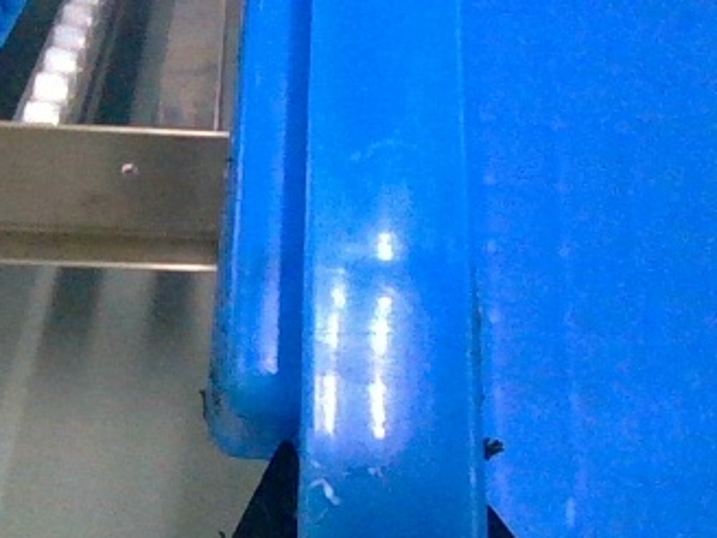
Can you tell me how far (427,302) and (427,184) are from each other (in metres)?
0.01

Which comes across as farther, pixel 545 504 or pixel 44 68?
pixel 44 68

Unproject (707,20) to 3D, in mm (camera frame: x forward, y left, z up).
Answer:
(295, -112, 80)

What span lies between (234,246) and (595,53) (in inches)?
8.85

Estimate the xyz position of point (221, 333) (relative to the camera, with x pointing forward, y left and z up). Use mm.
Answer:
(84, 13, -6)

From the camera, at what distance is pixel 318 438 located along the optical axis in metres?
0.07

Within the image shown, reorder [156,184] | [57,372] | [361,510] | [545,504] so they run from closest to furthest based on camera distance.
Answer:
[361,510]
[545,504]
[156,184]
[57,372]

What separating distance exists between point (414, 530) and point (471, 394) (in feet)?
0.04

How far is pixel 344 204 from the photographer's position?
80 mm

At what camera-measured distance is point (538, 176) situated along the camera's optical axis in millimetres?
267

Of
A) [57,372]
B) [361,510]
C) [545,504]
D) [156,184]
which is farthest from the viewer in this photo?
[57,372]

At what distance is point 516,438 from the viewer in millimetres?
236

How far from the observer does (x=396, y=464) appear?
72 mm

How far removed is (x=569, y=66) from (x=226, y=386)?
226mm

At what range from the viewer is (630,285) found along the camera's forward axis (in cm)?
25.6

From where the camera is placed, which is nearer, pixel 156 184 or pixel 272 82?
pixel 272 82

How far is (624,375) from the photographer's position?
0.799 ft

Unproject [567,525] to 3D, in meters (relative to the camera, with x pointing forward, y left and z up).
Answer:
(0.228, -0.052, -0.065)

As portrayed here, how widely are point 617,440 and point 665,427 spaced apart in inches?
0.51

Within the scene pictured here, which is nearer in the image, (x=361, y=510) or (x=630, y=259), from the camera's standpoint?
(x=361, y=510)

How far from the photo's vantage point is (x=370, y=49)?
84 millimetres

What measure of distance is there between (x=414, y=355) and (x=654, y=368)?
18.6 centimetres

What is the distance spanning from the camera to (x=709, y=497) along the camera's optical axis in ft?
0.75
